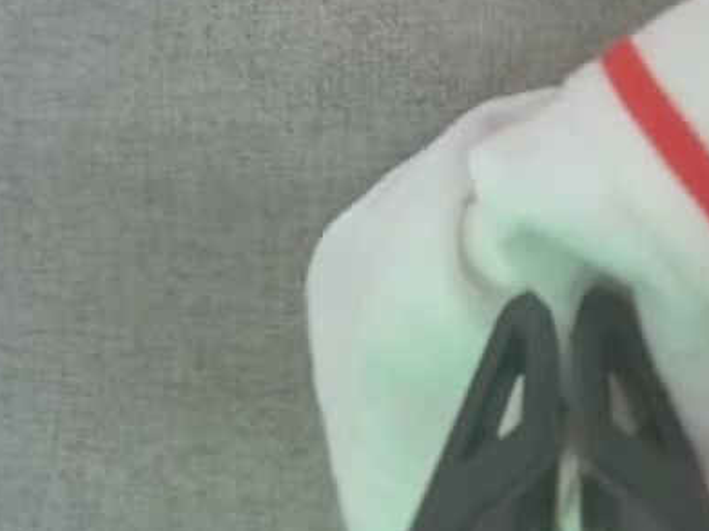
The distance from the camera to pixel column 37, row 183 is 0.180 m.
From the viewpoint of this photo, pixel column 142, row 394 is 0.172 m away.
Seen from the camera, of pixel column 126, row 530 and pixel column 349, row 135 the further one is pixel column 126, row 530.
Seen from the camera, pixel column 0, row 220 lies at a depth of 0.184 m.
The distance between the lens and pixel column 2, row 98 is 0.182 m.
